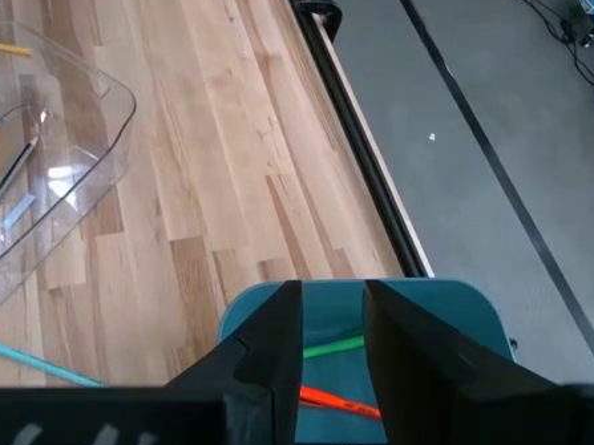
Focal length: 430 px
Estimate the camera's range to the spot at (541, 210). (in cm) 207.3 centimetres
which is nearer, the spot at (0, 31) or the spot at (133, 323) The spot at (133, 323)
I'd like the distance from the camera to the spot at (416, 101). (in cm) 214.9 centimetres
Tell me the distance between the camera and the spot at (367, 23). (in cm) 231.8 centimetres
